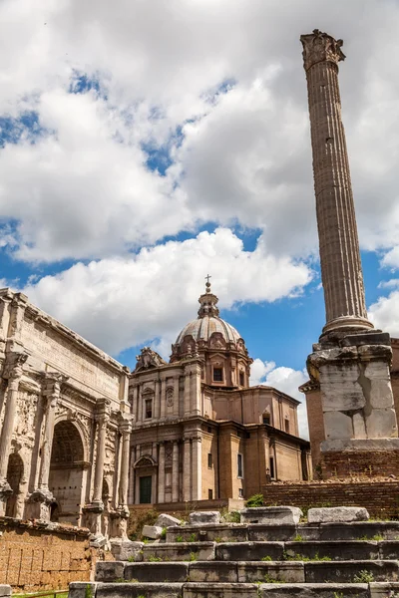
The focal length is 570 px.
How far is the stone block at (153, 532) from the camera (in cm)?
1086.7
